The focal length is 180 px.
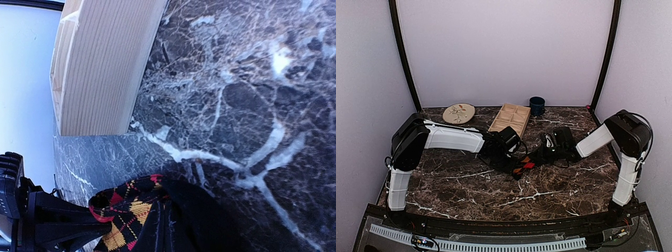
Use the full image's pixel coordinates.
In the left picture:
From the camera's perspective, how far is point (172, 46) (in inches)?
3.96

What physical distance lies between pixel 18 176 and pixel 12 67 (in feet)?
2.237

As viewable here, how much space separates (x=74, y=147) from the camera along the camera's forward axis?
29.6cm

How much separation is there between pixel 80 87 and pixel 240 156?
9.6 cm

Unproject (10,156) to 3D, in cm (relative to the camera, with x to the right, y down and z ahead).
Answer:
(-10.9, 2.2, 9.5)

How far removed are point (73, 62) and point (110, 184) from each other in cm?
12.6

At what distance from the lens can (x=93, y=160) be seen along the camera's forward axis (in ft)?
0.689

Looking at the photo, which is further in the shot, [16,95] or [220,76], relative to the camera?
[16,95]

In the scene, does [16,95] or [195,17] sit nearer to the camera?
[195,17]

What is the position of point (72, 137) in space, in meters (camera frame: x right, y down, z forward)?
(-0.173, 0.021, 0.313)

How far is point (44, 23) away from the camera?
21.44 inches

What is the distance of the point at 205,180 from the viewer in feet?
0.274

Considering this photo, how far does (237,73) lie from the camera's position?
0.230ft

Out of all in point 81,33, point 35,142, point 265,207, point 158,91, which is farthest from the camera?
point 35,142

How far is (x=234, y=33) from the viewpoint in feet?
0.228

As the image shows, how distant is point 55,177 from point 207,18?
0.790 metres

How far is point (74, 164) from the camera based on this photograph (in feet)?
0.987

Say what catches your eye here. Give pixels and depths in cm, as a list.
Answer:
- sock (123, 210): 12.8 cm
